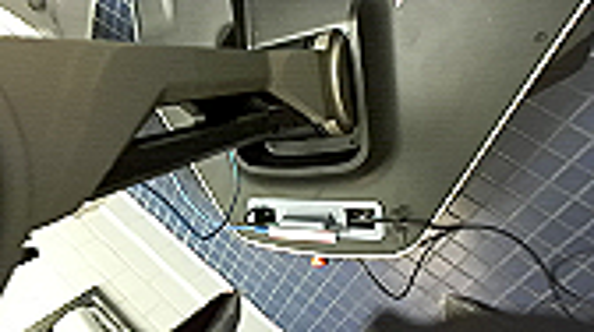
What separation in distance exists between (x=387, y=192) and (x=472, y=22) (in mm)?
215

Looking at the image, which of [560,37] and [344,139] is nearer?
[560,37]

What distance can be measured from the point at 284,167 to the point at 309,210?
7.5 centimetres

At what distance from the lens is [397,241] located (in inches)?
16.23

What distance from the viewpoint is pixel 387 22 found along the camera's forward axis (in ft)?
1.217

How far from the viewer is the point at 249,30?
1.600ft

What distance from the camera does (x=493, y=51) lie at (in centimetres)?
32.7

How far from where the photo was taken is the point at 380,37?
37.9 centimetres

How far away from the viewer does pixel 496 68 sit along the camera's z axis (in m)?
0.328

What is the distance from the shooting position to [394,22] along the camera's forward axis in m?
0.368

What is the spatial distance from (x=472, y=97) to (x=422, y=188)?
120 mm

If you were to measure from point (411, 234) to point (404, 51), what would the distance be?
0.758ft

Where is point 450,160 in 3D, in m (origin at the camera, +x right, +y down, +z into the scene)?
(0.192, -0.010, 0.365)

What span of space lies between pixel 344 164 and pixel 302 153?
0.334ft

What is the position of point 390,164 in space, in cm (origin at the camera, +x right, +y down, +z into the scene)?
(13.2, -0.6, 39.9)

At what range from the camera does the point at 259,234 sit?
0.511 m

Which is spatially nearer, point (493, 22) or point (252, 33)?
point (493, 22)

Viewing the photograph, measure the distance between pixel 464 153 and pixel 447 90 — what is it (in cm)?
7.6

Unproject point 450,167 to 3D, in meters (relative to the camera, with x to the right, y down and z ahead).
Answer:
(0.193, -0.001, 0.367)

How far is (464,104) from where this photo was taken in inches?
13.70
